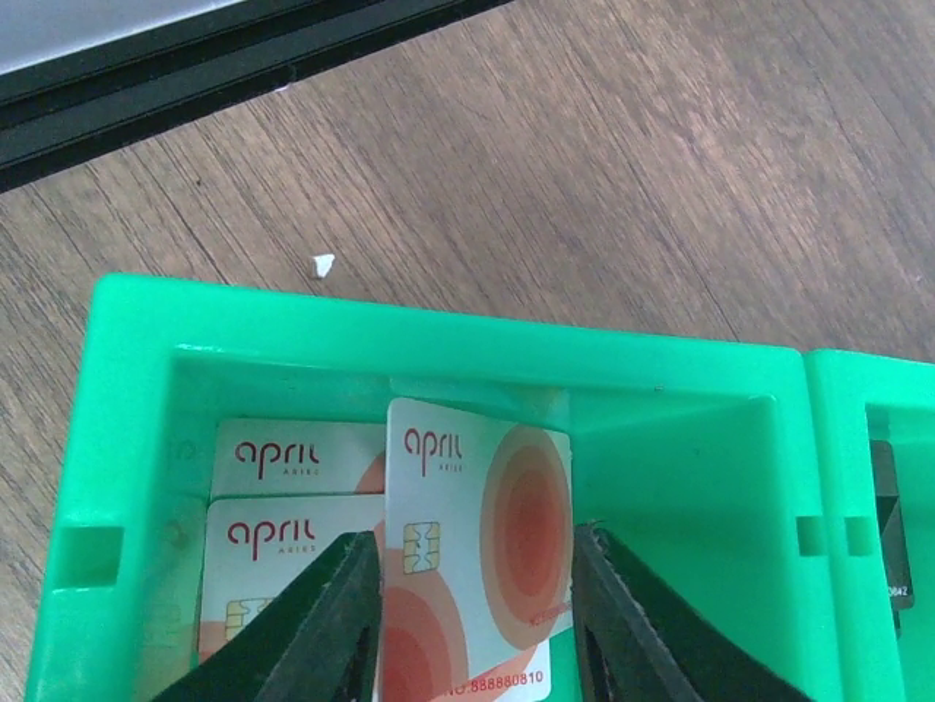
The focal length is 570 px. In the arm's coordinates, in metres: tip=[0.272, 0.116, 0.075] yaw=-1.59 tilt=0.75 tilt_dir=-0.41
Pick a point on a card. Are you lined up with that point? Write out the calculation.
Card: pixel (478, 486)
Where the gripper would land if it went straight down: (446, 555)
Offset right in the image: about 0.008 m
Offset up in the image: about 0.013 m
Image right, in the arm's axes = (cos(yaw), sin(yaw)) = (cos(-1.59), sin(-1.59)) = (-0.019, -1.000)
Image up, in the arm's axes = (-sin(yaw), cos(yaw)) = (1.000, -0.019)
Move = offset right * image right + offset up * image up = 0.008 * (-0.019, -1.000) + 0.013 * (1.000, -0.019) = (0.013, -0.008) m
Goal = tip + move = (0.272, 0.116) + (0.013, -0.008) = (0.285, 0.108) m
Distance to move = sqrt(0.013^2 + (-0.008)^2) = 0.015 m
Lined up (within 0.02 m)? 0.015 < 0.02, so yes
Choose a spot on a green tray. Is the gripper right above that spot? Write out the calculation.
Green tray: pixel (693, 438)
Where the gripper would land if it went straight down: (446, 555)
Offset right in the image: about 0.052 m
Offset up in the image: about 0.023 m
Image right, in the arm's axes = (cos(yaw), sin(yaw)) = (cos(-1.59), sin(-1.59)) = (-0.019, -1.000)
Image up, in the arm's axes = (-sin(yaw), cos(yaw)) = (1.000, -0.019)
Move = offset right * image right + offset up * image up = 0.052 * (-0.019, -1.000) + 0.023 * (1.000, -0.019) = (0.022, -0.052) m
Goal = tip + move = (0.272, 0.116) + (0.022, -0.052) = (0.294, 0.064) m
Distance to move = sqrt(0.022^2 + (-0.052)^2) = 0.056 m
Lined up (within 0.02 m)? 0.056 >= 0.02, so no
